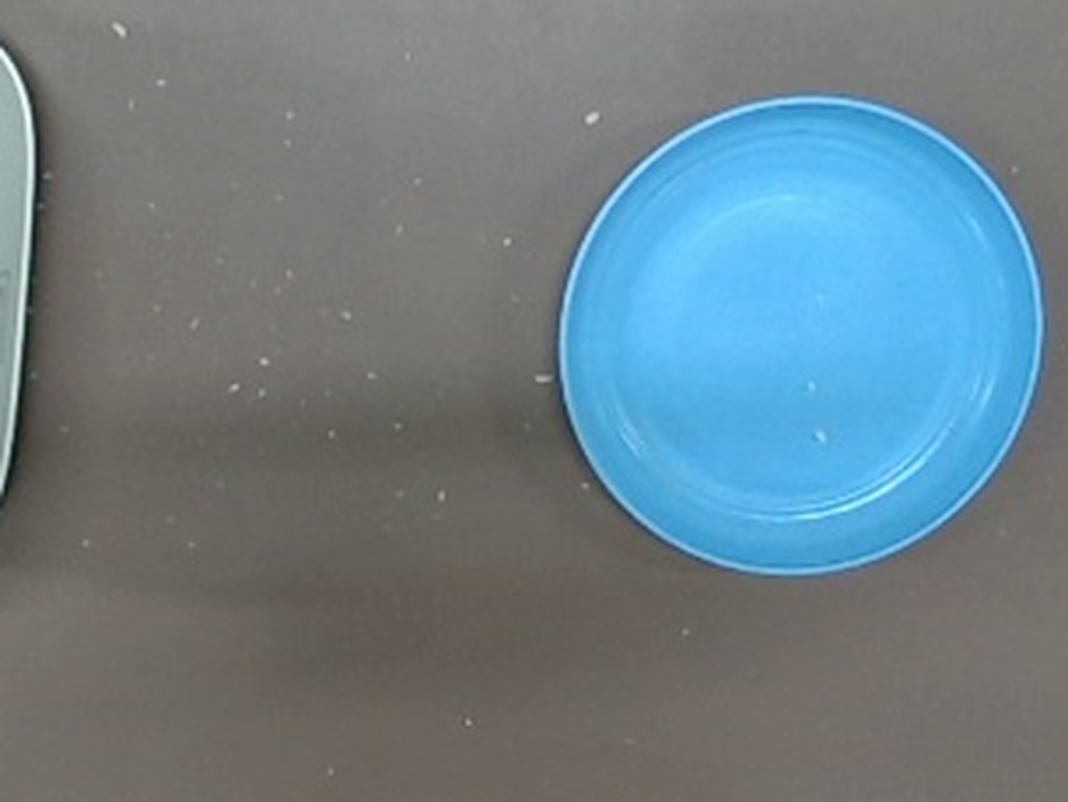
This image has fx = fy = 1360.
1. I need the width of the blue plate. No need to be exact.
That'd be about 8 inches.
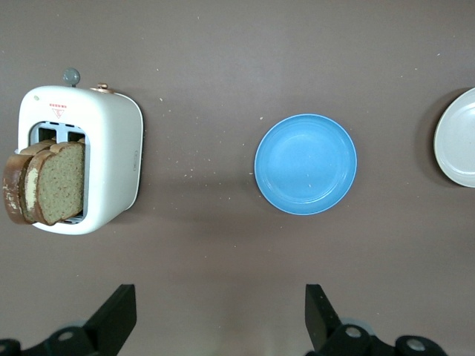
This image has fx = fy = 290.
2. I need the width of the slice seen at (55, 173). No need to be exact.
That'd be about 3 inches.
